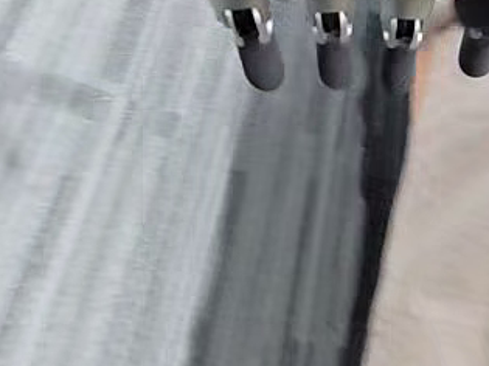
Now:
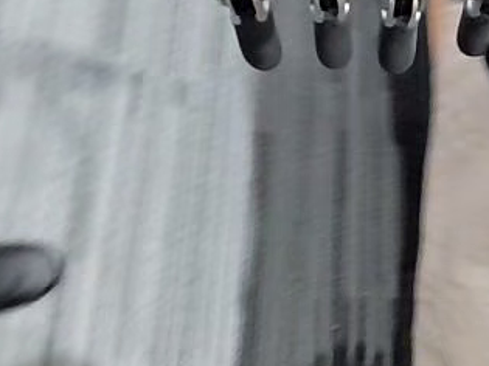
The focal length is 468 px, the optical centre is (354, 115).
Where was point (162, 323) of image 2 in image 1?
[113, 347]
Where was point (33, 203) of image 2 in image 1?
[11, 213]
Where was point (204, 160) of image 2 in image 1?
[180, 194]
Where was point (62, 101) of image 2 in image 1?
[58, 120]
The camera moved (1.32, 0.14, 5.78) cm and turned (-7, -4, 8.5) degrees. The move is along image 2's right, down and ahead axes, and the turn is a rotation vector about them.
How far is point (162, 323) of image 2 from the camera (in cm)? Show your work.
Same point in image 1: (113, 347)
Lens distortion: small
With the camera's turn undone = (113, 347) rotated by (7, 4, -8.5) degrees = (194, 302)
Disparity in x = 194 - 162 = 32 px
Pixels from centre = 194 - 354 = -160 px
Depth = (focal length * move right - pixels from centre * move ahead) / disparity = (468 * 1.32 - (-160) * 5.78) / 32 = (617.76 - (-924.8)) / 32 = 1542.56 / 32 = 48.2 cm
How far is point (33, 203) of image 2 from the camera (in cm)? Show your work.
Same point in image 1: (11, 213)
Lens distortion: small
With the camera's turn undone = (11, 213) rotated by (7, 4, -8.5) degrees = (78, 195)
Disparity in x = 78 - 33 = 45 px
Pixels from centre = 78 - 354 = -276 px
Depth = (focal length * move right - pixels from centre * move ahead) / disparity = (468 * 1.32 - (-276) * 5.78) / 45 = (617.76 - (-1595.28)) / 45 = 2213.04 / 45 = 49.2 cm
